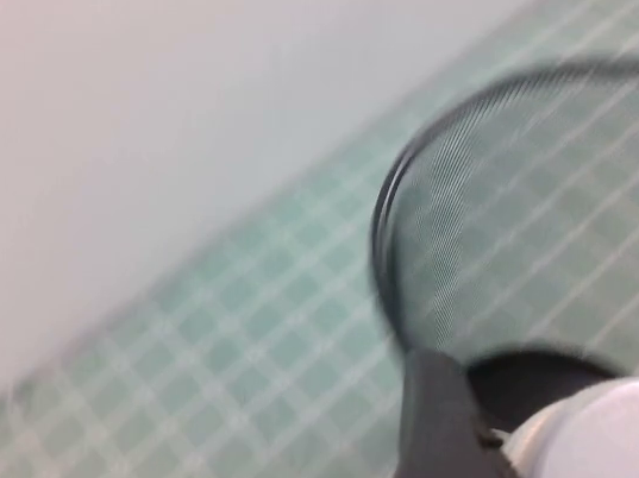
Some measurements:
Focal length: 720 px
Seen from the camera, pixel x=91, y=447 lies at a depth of 616 mm.
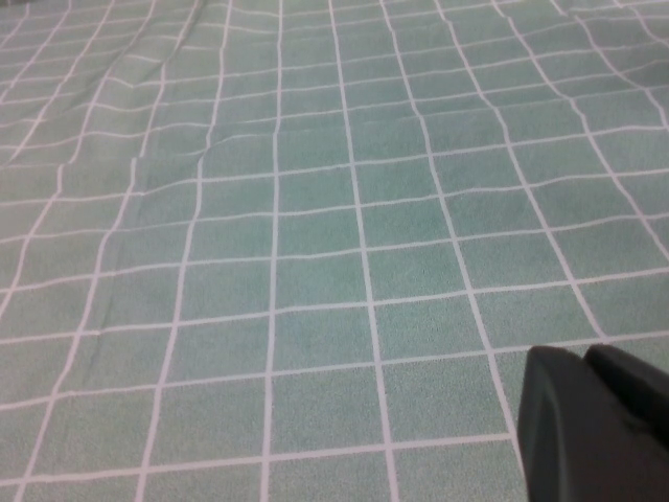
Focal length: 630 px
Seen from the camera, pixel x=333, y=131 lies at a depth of 431 mm.
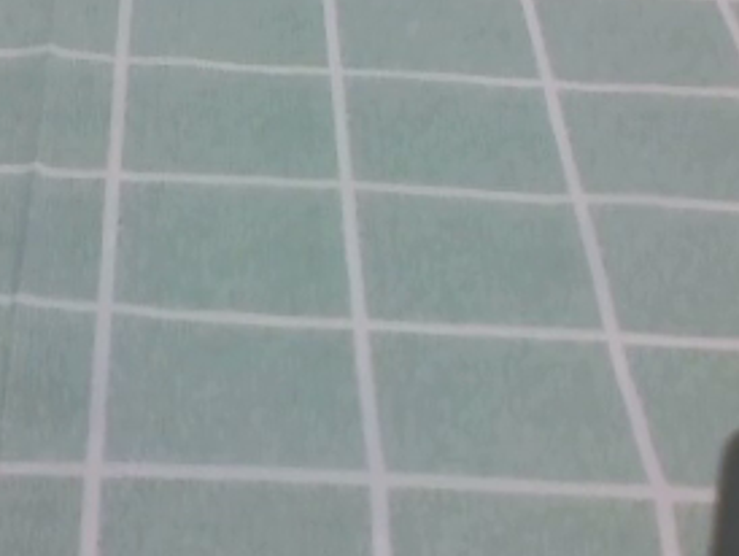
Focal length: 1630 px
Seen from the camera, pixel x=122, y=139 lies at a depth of 351 mm.
